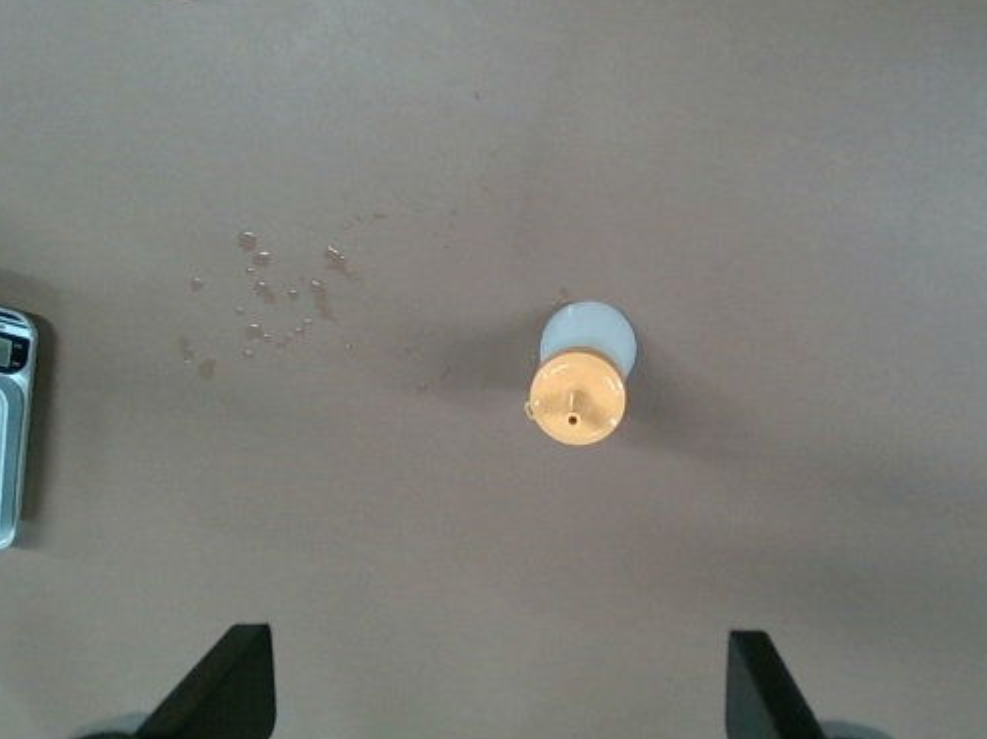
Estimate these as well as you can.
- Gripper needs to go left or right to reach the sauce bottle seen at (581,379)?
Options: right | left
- right
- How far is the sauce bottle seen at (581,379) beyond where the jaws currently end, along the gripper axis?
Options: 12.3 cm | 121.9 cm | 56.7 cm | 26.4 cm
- 26.4 cm
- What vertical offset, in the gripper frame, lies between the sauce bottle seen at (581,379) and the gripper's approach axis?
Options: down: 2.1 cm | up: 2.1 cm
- up: 2.1 cm
